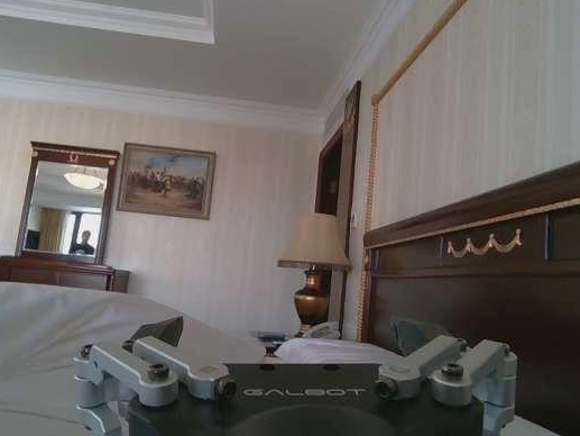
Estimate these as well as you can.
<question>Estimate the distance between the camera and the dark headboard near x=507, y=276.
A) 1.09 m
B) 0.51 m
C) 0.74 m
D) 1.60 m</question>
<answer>A) 1.09 m</answer>
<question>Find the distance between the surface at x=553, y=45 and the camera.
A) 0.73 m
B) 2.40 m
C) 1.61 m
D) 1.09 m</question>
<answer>D) 1.09 m</answer>
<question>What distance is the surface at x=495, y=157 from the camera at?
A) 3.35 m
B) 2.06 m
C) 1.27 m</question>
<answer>C) 1.27 m</answer>
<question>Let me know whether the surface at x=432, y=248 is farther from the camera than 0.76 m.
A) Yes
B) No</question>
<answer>A) Yes</answer>
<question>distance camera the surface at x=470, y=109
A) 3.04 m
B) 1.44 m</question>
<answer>B) 1.44 m</answer>
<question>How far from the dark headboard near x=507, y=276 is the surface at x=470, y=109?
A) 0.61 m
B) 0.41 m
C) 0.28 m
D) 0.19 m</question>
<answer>A) 0.61 m</answer>
